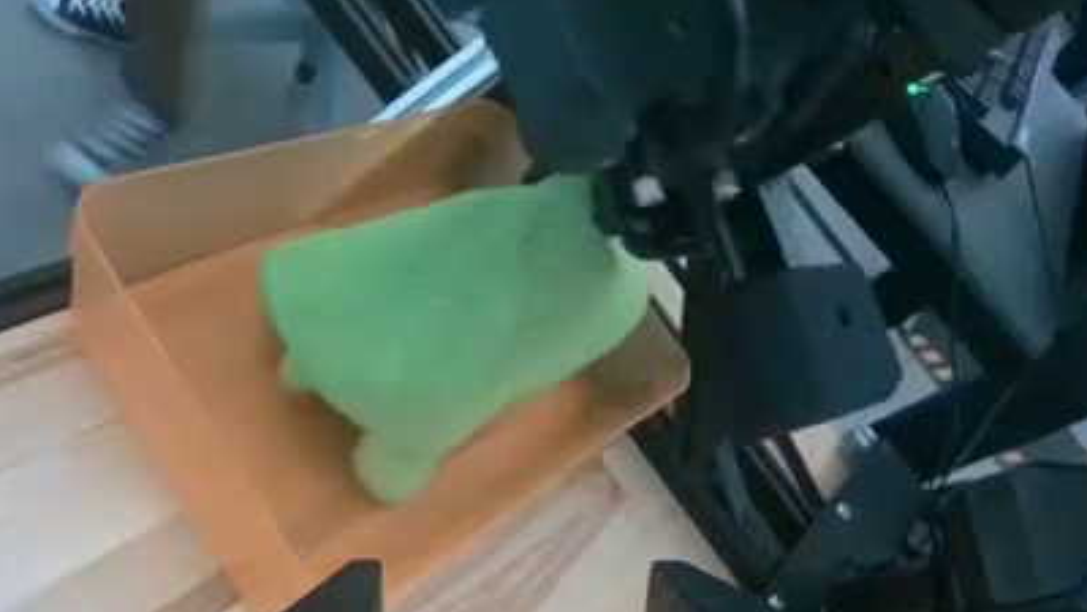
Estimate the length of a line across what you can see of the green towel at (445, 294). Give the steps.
Real size ≈ 7.9 cm
Edges: (389, 216), (522, 399)
Size in pixels = sqrt((522 - 389)^2 + (399 - 216)^2) = 226 px
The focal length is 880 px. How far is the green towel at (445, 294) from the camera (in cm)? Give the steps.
Depth = focal length * real size / size in pixels = 880 * 7.9 / 226 = 30.8 cm
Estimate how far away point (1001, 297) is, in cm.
71.1
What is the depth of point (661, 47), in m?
0.175
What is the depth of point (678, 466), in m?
0.497
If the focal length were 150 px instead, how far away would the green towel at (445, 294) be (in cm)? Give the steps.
Depth = focal length * real size / size in pixels = 150 * 7.9 / 226 = 5.2 cm
